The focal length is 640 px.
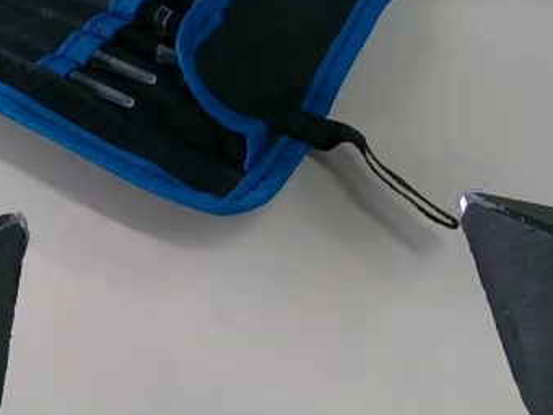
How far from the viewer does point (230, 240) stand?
20.5 cm

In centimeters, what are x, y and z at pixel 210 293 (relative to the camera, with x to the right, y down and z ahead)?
(-2.0, 2.6, 19.4)

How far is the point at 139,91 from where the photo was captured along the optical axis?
21.8cm

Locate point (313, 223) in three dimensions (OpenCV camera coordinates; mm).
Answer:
(11, 5, 215)

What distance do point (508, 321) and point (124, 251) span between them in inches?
4.97

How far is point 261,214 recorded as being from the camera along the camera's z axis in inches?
8.37

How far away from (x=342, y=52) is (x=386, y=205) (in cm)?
6.6

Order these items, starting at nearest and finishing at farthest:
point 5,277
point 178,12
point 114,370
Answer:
point 5,277, point 114,370, point 178,12

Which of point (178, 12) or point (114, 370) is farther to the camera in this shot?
point (178, 12)

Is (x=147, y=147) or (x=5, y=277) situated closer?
(x=5, y=277)

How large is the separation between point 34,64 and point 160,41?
0.048 m

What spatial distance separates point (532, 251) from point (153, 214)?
0.136 metres

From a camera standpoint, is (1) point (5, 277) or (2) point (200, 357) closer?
(1) point (5, 277)

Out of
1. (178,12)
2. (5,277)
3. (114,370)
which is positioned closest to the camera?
(5,277)

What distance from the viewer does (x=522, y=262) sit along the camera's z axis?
0.091 m

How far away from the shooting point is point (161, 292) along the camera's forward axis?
19.1 centimetres

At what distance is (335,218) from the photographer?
0.218 meters

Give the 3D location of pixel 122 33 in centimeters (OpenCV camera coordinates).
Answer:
(-5.8, -6.6, 23.3)

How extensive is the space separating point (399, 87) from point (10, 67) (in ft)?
0.486

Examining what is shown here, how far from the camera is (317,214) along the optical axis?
217 mm

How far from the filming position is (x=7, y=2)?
23.1 cm

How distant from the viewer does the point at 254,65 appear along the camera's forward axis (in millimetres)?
234
